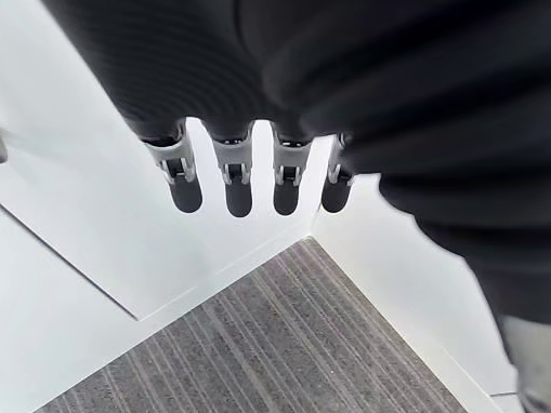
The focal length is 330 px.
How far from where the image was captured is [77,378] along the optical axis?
0.583 metres

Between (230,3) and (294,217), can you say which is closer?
(230,3)

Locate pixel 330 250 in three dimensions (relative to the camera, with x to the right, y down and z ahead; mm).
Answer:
(119, 94, 696)

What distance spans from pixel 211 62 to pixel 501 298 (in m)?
0.084

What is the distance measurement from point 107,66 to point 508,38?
7.3 centimetres

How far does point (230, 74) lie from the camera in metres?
0.073

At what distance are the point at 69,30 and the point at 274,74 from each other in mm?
39

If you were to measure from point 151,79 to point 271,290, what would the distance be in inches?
25.35

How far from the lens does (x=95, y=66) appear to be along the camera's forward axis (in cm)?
7.2

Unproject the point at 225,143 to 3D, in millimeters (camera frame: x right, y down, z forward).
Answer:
(-18, -23, 119)

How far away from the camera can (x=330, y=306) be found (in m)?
0.666

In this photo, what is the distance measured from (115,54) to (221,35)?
22 millimetres

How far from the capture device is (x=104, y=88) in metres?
0.080

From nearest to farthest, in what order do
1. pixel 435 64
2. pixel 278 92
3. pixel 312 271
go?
pixel 435 64, pixel 278 92, pixel 312 271

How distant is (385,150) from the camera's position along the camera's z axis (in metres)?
0.068

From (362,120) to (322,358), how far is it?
635 millimetres

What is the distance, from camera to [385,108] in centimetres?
6.1

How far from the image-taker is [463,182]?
6.3 centimetres

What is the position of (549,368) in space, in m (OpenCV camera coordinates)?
(0.076, 0.045, 0.086)

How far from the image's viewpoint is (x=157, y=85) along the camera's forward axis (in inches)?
3.00

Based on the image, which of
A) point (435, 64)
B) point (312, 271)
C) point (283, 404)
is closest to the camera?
point (435, 64)
